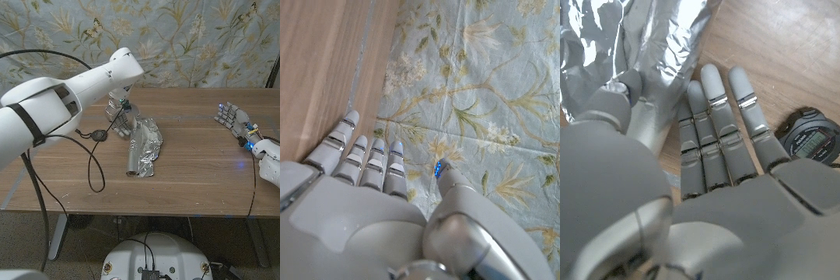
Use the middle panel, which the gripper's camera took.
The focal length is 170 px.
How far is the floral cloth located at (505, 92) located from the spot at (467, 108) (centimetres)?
about 9.6 cm

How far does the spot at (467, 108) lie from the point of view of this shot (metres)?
about 0.493 m

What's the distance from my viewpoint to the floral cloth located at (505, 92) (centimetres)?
about 50.0 cm

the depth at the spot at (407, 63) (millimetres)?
about 513 mm

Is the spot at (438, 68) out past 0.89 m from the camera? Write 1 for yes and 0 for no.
0

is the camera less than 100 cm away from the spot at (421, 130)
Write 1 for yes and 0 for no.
1

